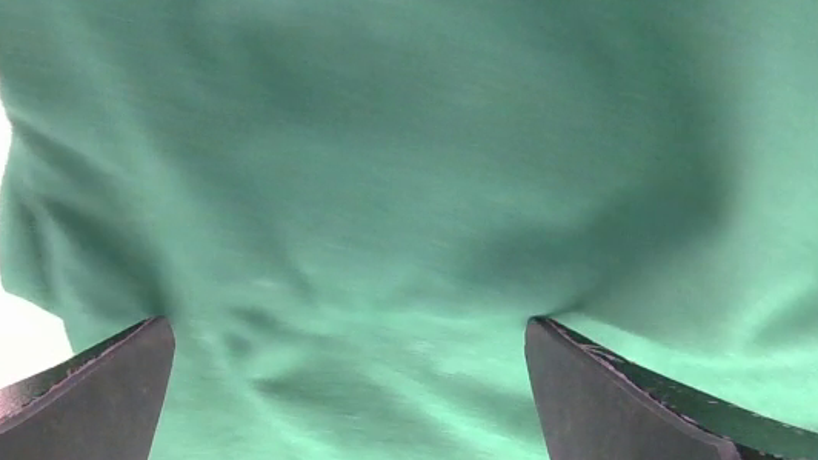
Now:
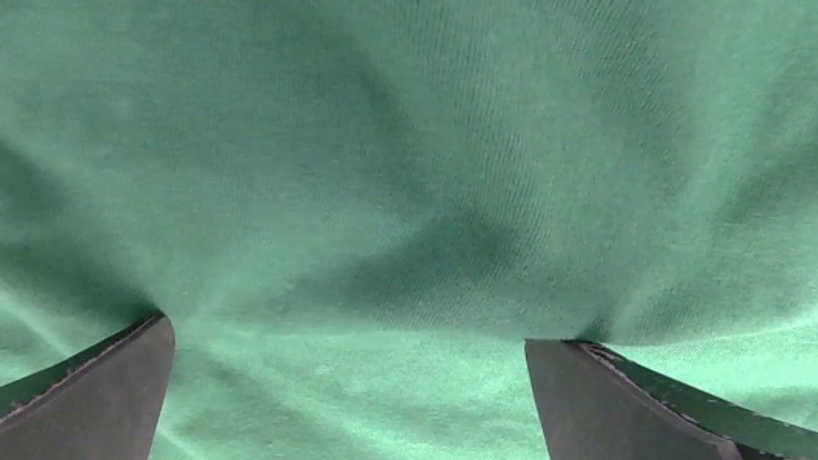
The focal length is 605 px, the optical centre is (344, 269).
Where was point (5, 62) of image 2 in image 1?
out of view
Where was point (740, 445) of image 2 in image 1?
on the gripper
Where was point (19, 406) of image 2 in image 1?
on the gripper
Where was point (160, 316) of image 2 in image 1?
on the gripper
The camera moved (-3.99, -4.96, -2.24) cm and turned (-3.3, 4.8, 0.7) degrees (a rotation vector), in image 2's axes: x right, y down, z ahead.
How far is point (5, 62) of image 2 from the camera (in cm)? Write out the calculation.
Same point in image 1: out of view, so can't triangulate
Depth: about 11.0 cm
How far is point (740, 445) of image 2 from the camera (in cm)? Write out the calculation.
Same point in image 1: it moves with the camera, so can't triangulate
Depth: about 7.2 cm
